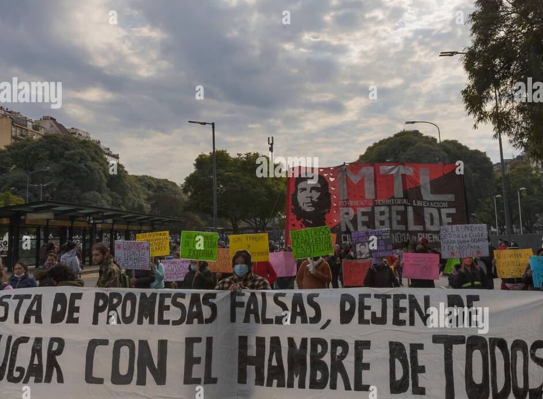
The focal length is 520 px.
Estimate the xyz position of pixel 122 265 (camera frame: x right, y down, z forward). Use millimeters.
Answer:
(-2638, 1169, 9391)

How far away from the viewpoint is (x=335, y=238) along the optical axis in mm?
13636

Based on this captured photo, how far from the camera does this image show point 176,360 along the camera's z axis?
4692mm

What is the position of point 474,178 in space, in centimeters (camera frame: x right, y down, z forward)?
(2332, -245, 5937)

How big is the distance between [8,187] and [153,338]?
2489 inches

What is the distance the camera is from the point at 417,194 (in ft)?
38.2

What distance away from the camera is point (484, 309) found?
14.6ft

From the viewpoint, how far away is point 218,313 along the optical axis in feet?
15.7

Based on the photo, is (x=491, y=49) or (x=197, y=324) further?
(x=491, y=49)

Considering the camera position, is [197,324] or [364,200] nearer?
[197,324]

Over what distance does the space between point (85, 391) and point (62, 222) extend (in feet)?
82.8

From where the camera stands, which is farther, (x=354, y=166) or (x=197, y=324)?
(x=354, y=166)

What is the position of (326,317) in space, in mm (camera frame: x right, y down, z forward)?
(488, 1049, 4656)

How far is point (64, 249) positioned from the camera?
10.6 metres

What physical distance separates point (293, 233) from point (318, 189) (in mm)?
3771

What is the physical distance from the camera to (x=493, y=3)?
13930 mm

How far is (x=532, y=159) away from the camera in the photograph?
50.8 ft

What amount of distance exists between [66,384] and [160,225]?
39.6 meters

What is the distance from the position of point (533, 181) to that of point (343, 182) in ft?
241

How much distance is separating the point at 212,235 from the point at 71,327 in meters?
4.24

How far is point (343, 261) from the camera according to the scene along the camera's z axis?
10.7 meters
